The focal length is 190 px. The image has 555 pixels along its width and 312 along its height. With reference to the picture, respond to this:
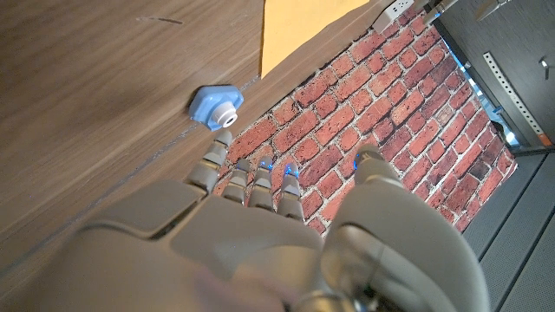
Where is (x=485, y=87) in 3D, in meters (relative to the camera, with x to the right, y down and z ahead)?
(1.804, -0.611, 1.701)

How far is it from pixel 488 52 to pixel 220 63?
2.285m

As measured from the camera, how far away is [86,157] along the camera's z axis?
0.209 meters

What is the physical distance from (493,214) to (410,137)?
2.113 ft

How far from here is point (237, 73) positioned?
0.972 feet

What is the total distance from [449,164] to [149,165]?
1021 mm

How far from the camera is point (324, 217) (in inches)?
25.13

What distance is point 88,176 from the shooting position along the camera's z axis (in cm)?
23.8

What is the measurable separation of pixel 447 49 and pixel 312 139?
0.775 m

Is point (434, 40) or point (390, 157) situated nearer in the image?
point (390, 157)

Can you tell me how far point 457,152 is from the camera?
803 millimetres

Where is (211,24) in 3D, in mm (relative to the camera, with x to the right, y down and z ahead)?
(-68, -125, 188)

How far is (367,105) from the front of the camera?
726 millimetres

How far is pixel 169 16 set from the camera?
15.1 centimetres

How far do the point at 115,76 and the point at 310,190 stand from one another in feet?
1.821

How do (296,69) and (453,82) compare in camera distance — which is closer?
(296,69)

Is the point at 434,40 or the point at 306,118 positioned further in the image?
the point at 434,40

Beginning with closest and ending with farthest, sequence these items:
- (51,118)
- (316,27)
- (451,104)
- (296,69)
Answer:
(51,118) < (316,27) < (296,69) < (451,104)

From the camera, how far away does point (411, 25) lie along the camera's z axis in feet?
2.713

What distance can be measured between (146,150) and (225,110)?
132 mm

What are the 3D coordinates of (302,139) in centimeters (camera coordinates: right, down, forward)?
(7.2, -7.2, 65.2)

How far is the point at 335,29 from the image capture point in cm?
46.9

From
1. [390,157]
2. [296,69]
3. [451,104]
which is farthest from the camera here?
[451,104]
